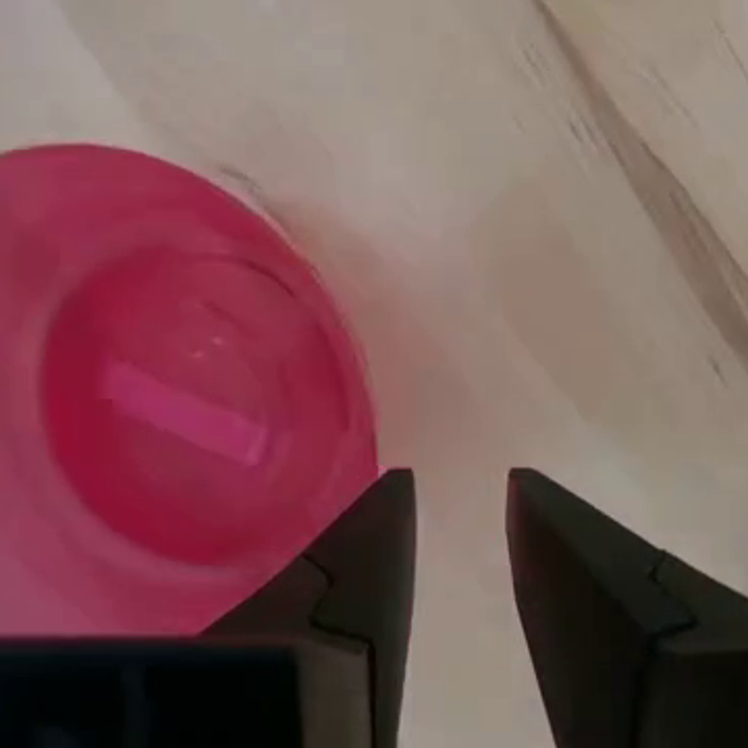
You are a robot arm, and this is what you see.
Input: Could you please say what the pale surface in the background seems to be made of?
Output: The pale surface seems to be made of wood, as it has a visible grain.
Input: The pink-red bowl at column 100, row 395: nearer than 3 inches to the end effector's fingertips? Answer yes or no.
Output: No.
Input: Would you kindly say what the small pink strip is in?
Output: The small pink strip is in the pink-red bowl.
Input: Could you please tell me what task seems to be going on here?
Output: The gripper seems to be working at a pink-red bowl, perhaps to pick up or drop off the small strip inside it.
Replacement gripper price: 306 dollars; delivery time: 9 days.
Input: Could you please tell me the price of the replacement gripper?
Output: The replacement gripper costs 306 dollars.
